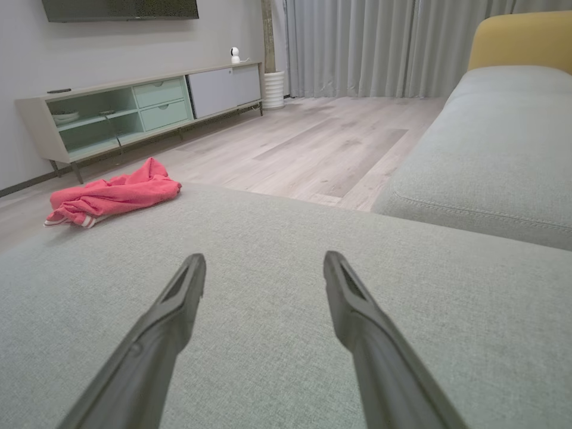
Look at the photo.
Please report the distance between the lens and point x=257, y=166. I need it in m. 1.740 m
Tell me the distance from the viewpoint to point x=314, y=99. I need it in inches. 148.9 in
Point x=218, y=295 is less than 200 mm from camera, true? no
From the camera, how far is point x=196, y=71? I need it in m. 2.259 m
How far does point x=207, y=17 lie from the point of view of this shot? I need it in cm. 268.3 cm
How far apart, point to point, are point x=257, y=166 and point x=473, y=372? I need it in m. 1.625 m
